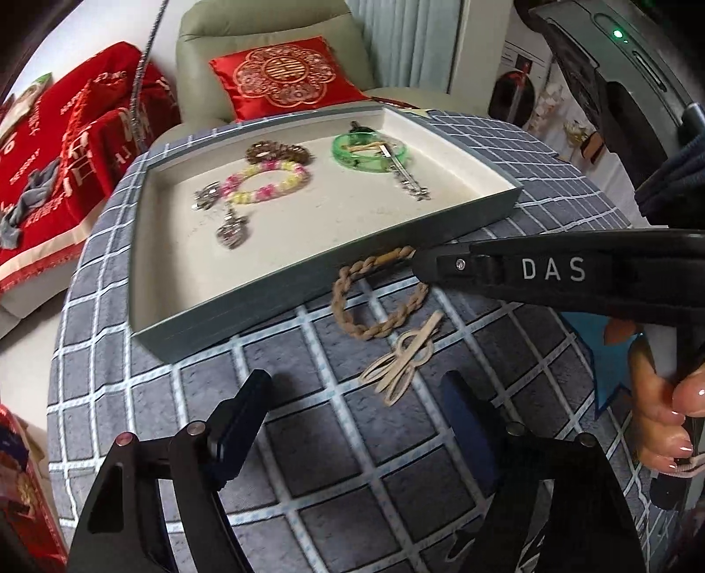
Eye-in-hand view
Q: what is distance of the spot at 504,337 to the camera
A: 14.3 cm.
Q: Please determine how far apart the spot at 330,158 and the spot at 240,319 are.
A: 19.0 cm.
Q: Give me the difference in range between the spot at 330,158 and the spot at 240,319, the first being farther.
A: 11.4 cm.
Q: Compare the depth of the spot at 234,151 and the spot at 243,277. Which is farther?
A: The spot at 234,151.
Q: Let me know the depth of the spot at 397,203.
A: 20.2 cm.
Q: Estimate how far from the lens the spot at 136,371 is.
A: 11.7 cm.
